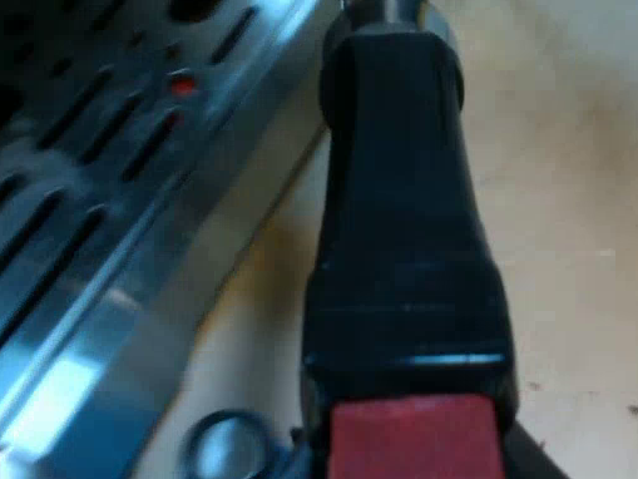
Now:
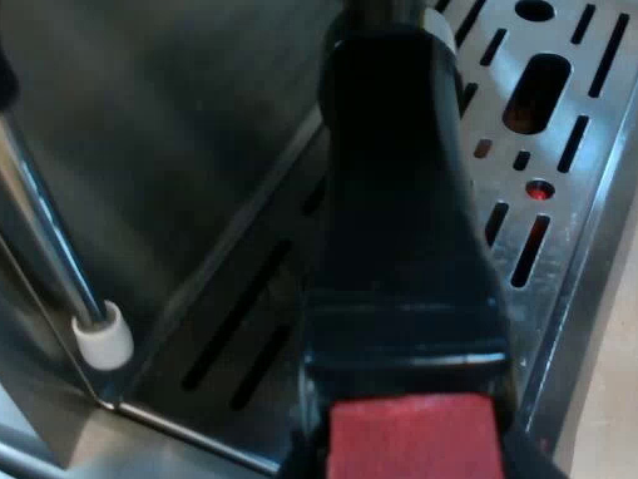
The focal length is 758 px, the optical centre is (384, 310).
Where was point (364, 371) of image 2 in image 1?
moved
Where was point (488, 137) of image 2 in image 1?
[145, 26]
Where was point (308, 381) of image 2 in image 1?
moved
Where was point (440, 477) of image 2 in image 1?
moved
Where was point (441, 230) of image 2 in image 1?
moved
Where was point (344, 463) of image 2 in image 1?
moved
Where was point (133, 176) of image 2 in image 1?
out of view
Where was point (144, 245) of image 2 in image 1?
out of view
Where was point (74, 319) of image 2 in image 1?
out of view
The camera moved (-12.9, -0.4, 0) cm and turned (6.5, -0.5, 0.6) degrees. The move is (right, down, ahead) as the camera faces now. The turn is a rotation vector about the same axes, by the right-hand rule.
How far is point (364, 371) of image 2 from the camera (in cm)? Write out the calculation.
In image 1: it moved, so can't triangulate
Depth by eye ≈ 8.7 cm
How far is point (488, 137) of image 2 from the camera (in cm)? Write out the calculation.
In image 1: (145, 26)
Lens distortion: small
Without the rotation = (145, 26) rotated by (-6.5, 0.5, -0.6) degrees = (158, 123)
Shift in x = 158 − 488 = -330 px
Pixels from centre = 158 − 384 = -226 px
Depth = (focal length × move right − pixels from centre × move ahead) / shift = (758 × (-12.9) − (-226) × 0) / (-330) = (-9778.2 − 0) / (-330) = -9778.2 / (-330) = 29.6 cm
